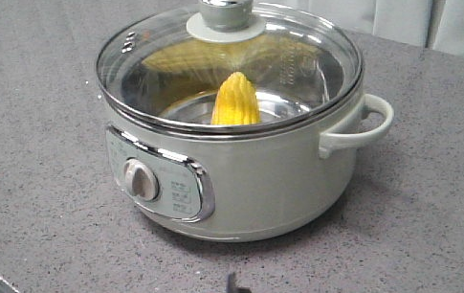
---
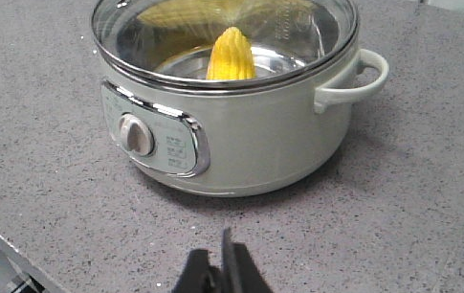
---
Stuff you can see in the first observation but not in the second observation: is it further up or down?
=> Up
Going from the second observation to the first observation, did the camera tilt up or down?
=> Up
